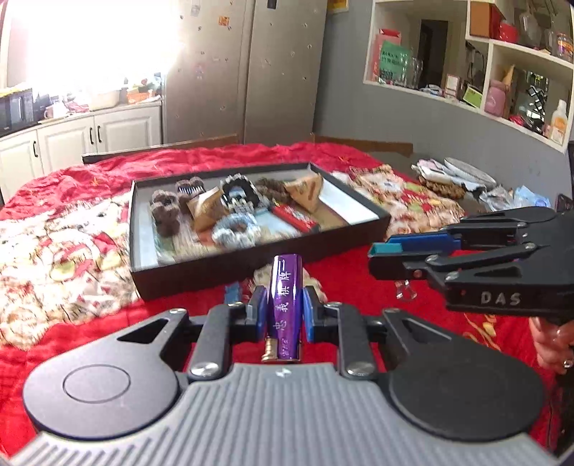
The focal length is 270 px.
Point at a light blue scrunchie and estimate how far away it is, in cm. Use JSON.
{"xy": [224, 237], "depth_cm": 29.1}
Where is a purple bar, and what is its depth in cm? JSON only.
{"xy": [286, 288], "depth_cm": 13.8}
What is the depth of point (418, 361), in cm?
5.8
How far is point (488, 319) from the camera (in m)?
0.231
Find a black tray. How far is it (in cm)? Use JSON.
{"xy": [154, 279], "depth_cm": 22.0}
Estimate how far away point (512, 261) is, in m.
0.101
